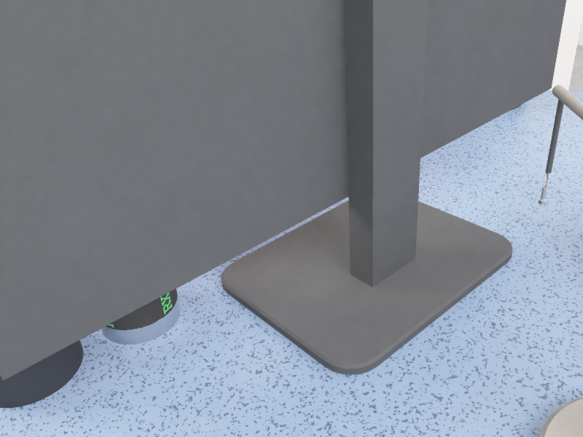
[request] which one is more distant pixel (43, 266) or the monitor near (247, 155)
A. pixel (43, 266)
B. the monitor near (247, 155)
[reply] B. the monitor near (247, 155)
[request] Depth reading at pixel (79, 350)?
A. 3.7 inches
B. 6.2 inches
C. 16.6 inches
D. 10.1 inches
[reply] C. 16.6 inches
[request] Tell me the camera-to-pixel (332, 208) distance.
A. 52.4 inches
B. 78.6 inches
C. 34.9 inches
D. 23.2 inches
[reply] D. 23.2 inches
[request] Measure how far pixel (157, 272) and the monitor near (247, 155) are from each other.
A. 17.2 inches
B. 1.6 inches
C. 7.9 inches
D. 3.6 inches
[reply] D. 3.6 inches
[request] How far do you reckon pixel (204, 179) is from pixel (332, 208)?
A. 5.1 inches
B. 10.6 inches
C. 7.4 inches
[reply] B. 10.6 inches
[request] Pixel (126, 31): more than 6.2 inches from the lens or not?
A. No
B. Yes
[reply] B. Yes
